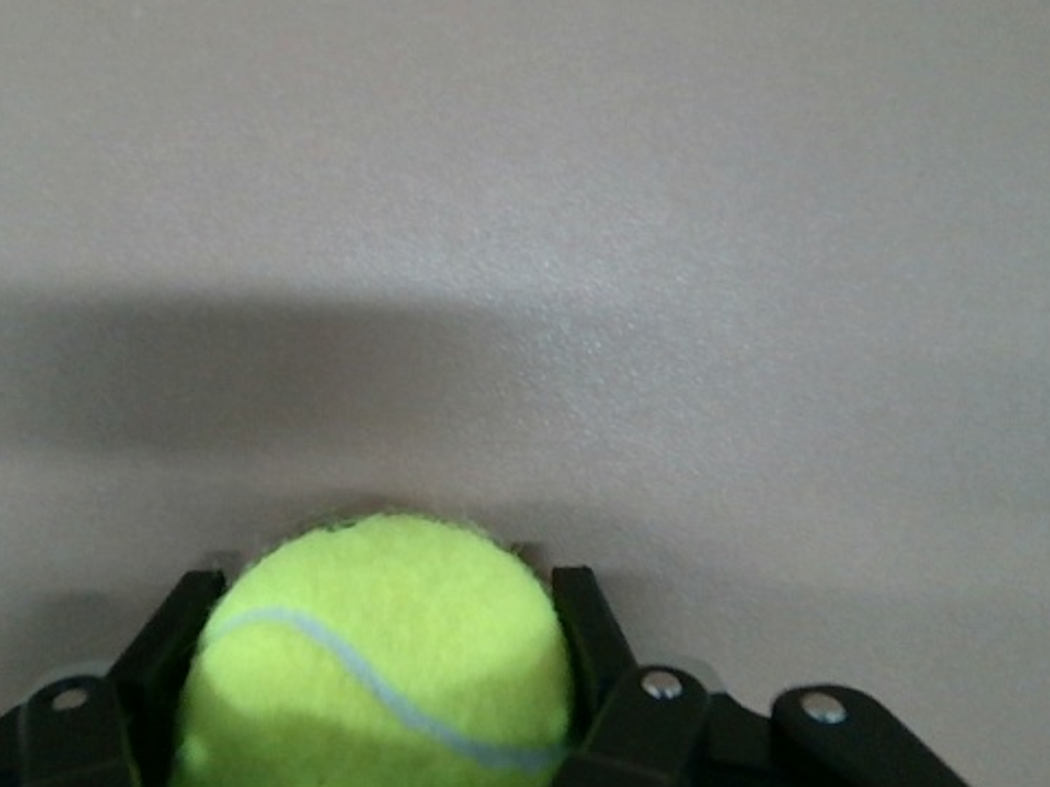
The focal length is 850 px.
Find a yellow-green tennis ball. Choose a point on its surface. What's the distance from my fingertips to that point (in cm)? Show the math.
Where the fingertips would meet: at (392, 634), depth ≈ 16.4 cm
Yellow-green tennis ball: at (378, 700), depth ≈ 12.0 cm
Ahead = object depth - fingertip depth = 12.0 - 16.4 = -4.4 cm
Right of the fingertips ≈ 0.1 cm
Down from the fingertips ≈ -0.7 cm
Straight-line distance = √(ahead² + right² + down²) = √((-4.4)² + 0.1² + (-0.7)²) = 4.5 cm
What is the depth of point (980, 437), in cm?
16.7
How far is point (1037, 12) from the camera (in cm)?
17.1
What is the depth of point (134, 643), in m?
0.134
